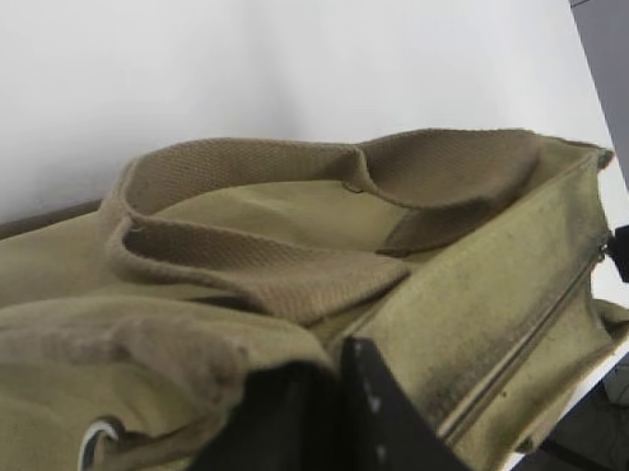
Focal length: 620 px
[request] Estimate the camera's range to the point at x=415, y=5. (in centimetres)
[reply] approximately 48.7 cm
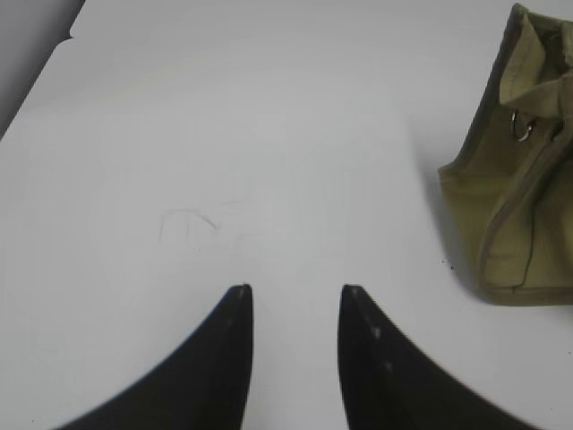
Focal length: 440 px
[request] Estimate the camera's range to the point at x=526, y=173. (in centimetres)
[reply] approximately 32.5 cm
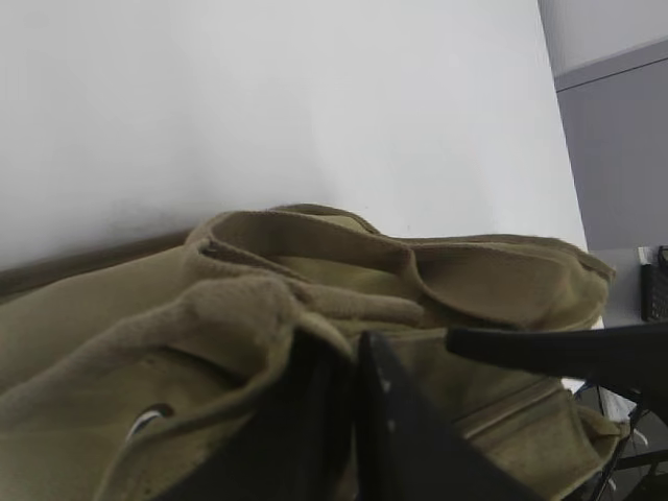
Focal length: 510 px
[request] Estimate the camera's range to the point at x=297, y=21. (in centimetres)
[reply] approximately 37.4 cm
